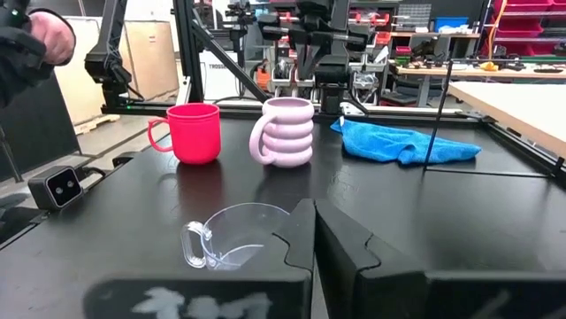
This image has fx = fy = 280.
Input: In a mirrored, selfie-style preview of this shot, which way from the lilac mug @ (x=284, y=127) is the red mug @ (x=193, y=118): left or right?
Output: right
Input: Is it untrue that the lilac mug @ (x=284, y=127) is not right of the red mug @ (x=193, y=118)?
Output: yes
